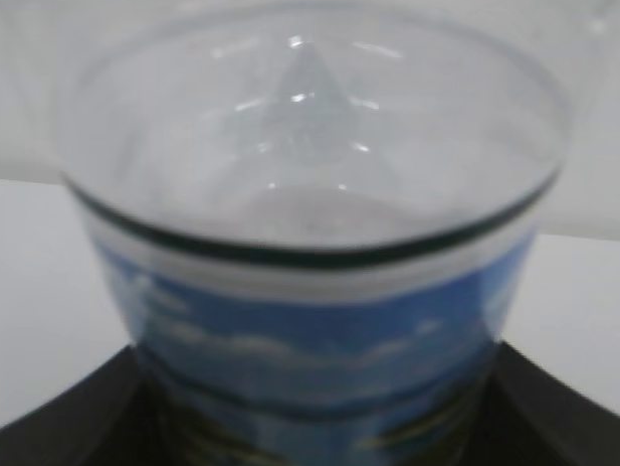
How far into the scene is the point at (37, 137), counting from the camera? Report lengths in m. In camera coordinates, the point at (37, 137) has a depth of 0.294 m.
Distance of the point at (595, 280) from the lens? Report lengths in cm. In camera coordinates, the point at (595, 280) has a depth of 25.7 cm.
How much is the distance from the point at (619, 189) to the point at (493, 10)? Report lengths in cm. The segment joining the point at (619, 189) and the point at (493, 10) has a length of 13.7 cm.
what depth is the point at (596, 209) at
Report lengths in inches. The estimated depth of the point at (596, 209) from the camera is 11.8 in.
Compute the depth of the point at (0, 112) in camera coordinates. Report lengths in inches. The depth of the point at (0, 112) is 11.3 in.
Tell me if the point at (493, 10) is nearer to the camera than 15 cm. no
